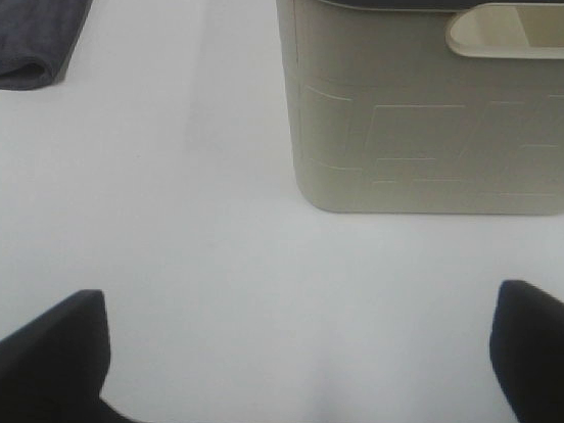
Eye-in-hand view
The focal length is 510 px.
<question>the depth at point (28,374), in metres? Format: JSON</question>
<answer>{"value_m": 0.089}</answer>
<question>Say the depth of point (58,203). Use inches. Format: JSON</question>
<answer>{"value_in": 15.7}</answer>
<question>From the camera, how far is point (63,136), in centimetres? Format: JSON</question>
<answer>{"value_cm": 43.1}</answer>
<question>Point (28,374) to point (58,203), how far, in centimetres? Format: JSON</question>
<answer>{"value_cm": 33.6}</answer>
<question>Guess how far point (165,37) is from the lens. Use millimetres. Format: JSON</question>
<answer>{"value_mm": 490}</answer>
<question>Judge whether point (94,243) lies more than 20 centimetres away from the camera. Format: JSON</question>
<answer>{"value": true}</answer>
